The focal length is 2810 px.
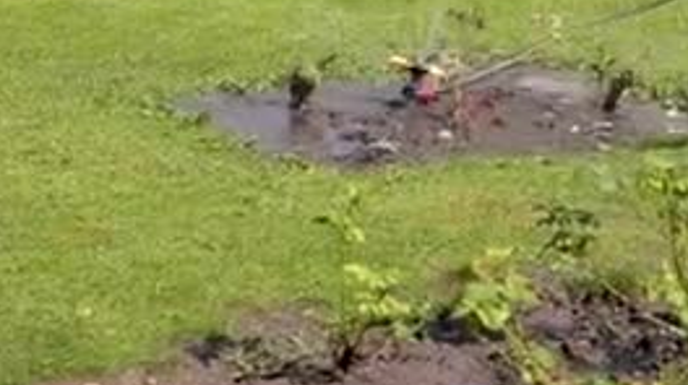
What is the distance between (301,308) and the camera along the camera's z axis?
7073 mm

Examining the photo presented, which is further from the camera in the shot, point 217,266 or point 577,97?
point 577,97

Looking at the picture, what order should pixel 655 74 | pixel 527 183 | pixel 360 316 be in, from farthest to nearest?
pixel 655 74 > pixel 527 183 > pixel 360 316

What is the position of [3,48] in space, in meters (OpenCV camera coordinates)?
(-1.26, -0.54, 10.48)

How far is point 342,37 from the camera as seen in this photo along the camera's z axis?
35.2 feet

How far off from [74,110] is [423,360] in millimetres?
2933

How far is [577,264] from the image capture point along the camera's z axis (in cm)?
735

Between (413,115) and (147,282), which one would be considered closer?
(147,282)

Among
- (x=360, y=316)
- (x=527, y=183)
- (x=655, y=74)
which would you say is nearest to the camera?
(x=360, y=316)

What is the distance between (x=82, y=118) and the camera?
921 centimetres

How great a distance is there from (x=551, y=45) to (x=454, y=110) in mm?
1244

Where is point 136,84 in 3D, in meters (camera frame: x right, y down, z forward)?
(-0.72, -0.38, 9.78)

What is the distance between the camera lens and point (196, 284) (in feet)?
23.7

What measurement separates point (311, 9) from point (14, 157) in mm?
2927

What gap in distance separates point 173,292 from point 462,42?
141 inches

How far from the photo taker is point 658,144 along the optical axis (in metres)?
8.99

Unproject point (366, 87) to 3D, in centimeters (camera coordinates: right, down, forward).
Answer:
(8, -37, 982)

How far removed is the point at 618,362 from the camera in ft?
22.1

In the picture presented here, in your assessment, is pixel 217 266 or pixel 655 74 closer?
pixel 217 266

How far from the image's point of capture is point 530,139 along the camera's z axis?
907cm

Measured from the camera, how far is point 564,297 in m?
7.21

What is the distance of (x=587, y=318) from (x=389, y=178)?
4.98 ft

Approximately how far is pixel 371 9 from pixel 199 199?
3383mm
